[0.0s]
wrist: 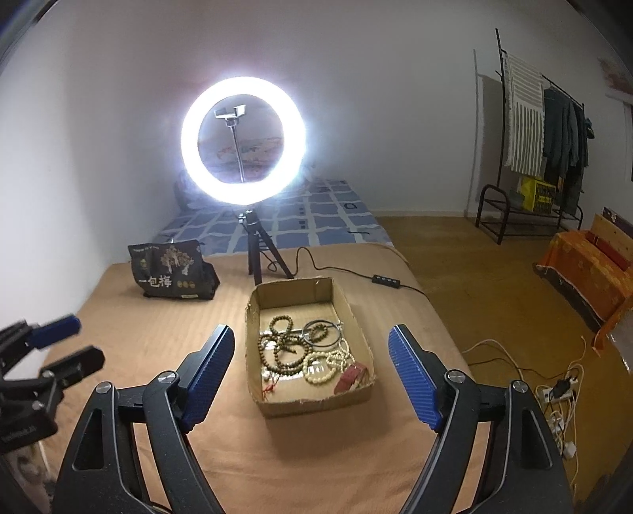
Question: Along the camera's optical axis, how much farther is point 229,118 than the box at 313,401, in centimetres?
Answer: 11.7 centimetres

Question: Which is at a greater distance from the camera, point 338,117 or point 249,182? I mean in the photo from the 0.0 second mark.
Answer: Point 338,117

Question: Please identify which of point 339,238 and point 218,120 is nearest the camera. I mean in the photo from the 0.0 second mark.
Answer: Point 218,120

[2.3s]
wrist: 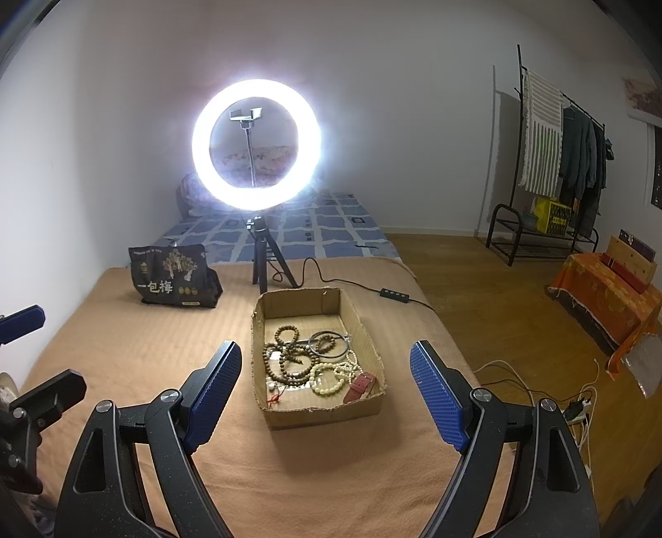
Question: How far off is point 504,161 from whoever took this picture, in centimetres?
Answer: 160.4 centimetres

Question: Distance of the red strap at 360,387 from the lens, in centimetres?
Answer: 30.0 centimetres

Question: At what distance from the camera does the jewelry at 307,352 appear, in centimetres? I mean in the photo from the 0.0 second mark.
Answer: 39.6 centimetres

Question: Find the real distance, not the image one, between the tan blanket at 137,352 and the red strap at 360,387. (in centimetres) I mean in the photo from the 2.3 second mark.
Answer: 43.7 centimetres

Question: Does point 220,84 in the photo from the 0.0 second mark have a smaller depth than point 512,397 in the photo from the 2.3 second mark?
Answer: Yes

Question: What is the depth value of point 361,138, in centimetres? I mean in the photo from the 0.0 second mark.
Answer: 153.5 centimetres

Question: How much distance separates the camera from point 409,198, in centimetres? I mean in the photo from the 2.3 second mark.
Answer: 177.6 centimetres

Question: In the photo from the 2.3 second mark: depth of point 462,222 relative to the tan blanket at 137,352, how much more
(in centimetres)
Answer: 149.4 centimetres

